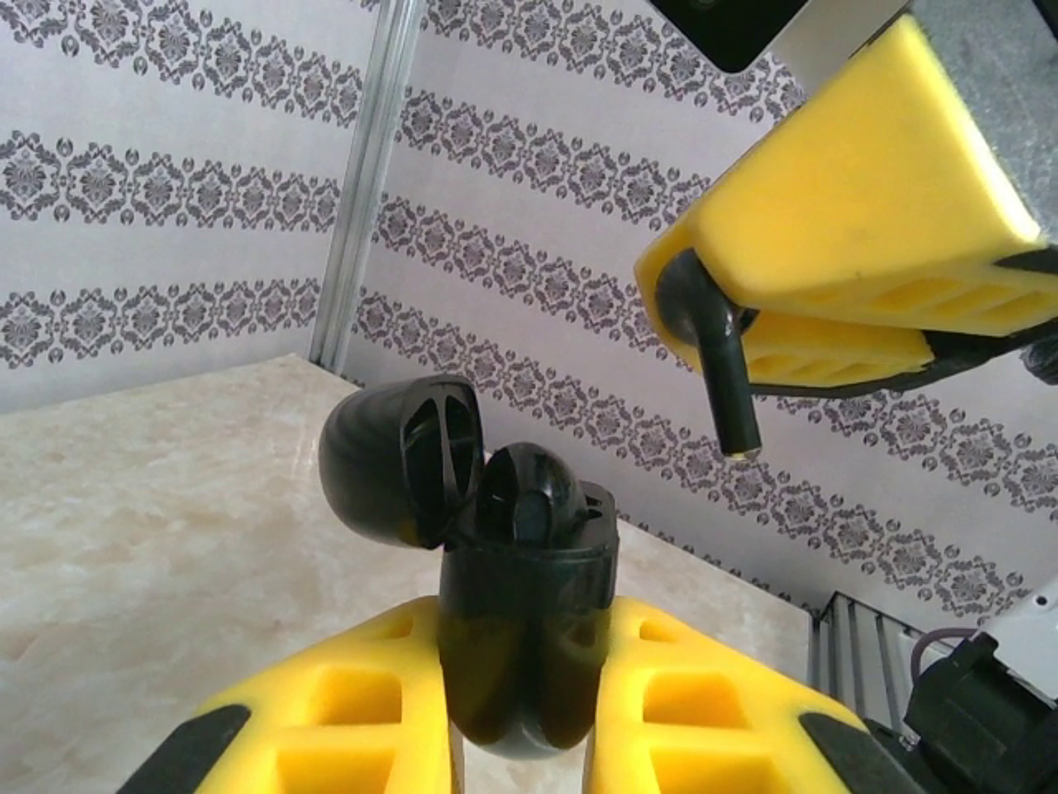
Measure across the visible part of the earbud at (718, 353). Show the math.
Real size ≈ 3.0 cm
Edge pixels: (674, 258), (761, 444)
Size in the image = √((761 - 674)² + (444 - 258)²) = 205 px
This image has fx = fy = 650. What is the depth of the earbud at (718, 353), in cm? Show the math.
Depth = focal length · real size / size in the image = 650 · 3.0 / 205 = 9.5 cm
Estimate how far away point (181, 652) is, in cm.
39.8
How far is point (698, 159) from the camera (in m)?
0.695
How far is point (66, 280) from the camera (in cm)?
58.7
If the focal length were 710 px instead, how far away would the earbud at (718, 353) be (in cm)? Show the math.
Depth = focal length · real size / size in the image = 710 · 3.0 / 205 = 10.4 cm
